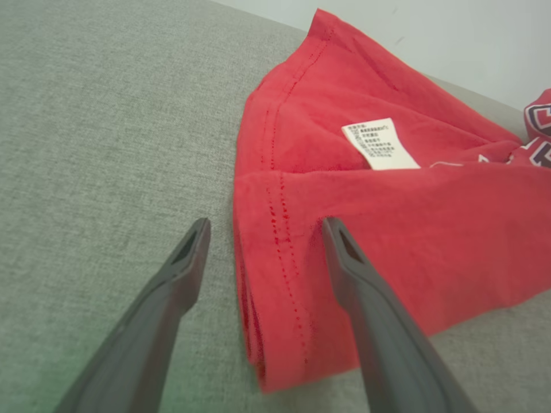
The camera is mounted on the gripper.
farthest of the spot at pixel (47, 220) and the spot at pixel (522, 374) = The spot at pixel (522, 374).
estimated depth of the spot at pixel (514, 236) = 13.4 cm.
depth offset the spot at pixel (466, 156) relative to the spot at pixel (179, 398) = 11.0 cm.
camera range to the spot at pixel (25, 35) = 15.6 cm.
